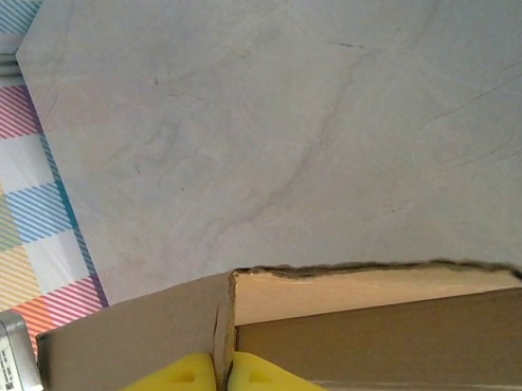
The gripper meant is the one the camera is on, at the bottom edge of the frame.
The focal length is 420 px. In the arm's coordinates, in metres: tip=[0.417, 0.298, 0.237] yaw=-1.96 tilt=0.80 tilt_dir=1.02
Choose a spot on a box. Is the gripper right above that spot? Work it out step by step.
Box: at (466, 347)
Spot straight below the gripper: (494, 187)
Offset right in the image: about 0.024 m, ignoring height (the point only appears left of the landing spot because of the viewpoint)
Offset up in the image: about -0.040 m
Image right, in the arm's axes = (cos(yaw), sin(yaw)) = (cos(-1.96), sin(-1.96)) = (-0.379, -0.925)
Image up, in the arm's axes = (-sin(yaw), cos(yaw)) = (0.925, -0.379)
Move = offset right * image right + offset up * image up = 0.024 * (-0.379, -0.925) + (-0.040) * (0.925, -0.379) = (-0.046, -0.007) m
Goal = tip + move = (0.417, 0.298) + (-0.046, -0.007) = (0.371, 0.291) m
Distance to move = sqrt((-0.046)^2 + (-0.007)^2) = 0.047 m
Lined up (within 0.02 m)? 0.047 >= 0.02, so no
